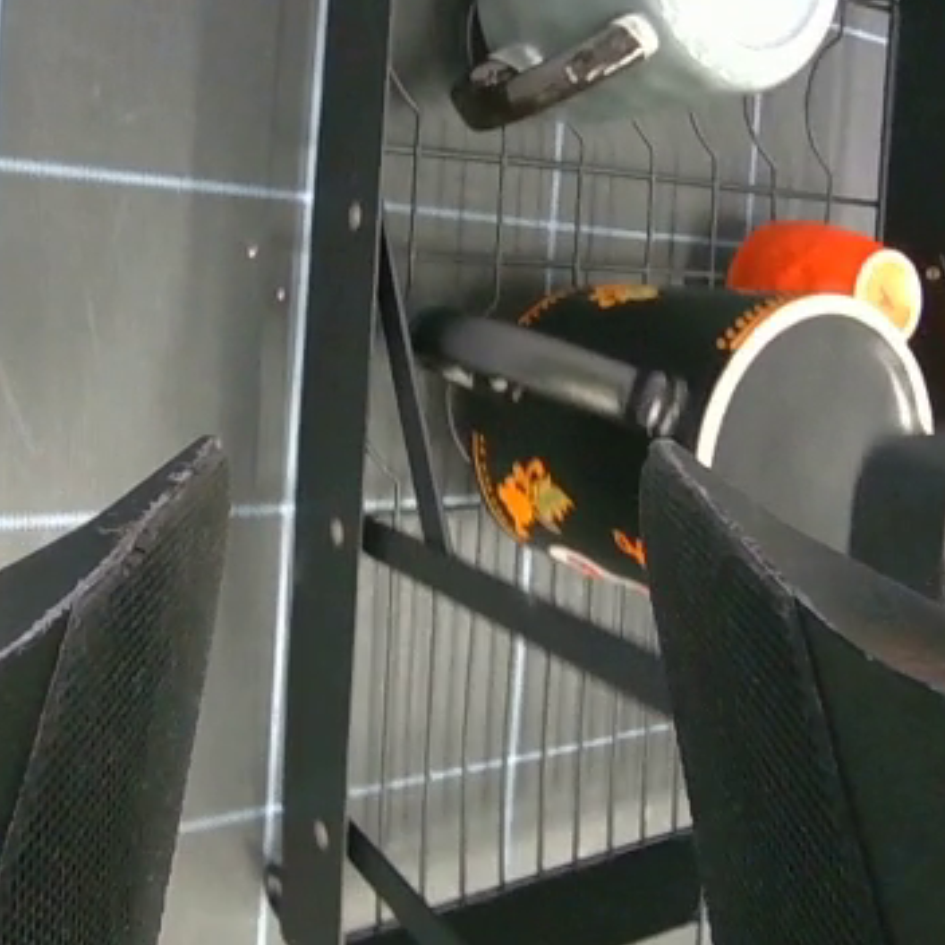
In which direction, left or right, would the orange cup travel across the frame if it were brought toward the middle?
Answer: left
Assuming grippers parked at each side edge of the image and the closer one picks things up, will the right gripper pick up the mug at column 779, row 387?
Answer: yes
